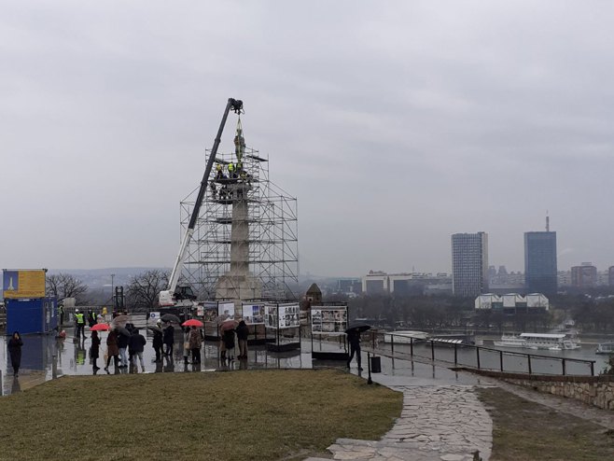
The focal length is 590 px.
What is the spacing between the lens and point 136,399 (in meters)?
12.1

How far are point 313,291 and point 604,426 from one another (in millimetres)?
22753

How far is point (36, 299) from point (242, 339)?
41.4 feet

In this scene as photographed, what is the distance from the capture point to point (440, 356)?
19.2 metres

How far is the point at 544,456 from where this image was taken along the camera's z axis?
324 inches

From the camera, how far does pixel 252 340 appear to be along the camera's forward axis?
2234cm

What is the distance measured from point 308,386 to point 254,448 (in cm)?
540

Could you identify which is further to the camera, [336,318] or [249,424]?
[336,318]

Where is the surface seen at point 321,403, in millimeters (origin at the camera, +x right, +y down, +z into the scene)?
(289, 3454, 11828)

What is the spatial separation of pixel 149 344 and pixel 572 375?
53.2 feet

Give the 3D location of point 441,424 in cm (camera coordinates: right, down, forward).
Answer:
(229, 329, 1008)

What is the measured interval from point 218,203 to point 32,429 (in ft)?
118

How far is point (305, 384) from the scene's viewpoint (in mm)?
13977

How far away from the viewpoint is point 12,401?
12.1m

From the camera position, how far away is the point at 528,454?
841 cm

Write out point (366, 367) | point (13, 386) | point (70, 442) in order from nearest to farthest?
point (70, 442), point (13, 386), point (366, 367)

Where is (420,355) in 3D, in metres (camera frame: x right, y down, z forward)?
(3.77, 4.14, 19.69)

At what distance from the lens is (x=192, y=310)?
32.0 meters

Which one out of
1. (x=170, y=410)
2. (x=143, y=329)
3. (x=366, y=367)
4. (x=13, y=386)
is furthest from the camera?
(x=143, y=329)

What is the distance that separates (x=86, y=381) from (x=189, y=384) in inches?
108

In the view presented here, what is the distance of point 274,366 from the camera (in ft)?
56.5

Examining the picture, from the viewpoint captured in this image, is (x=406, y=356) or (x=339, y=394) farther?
(x=406, y=356)

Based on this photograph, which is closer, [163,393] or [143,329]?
[163,393]
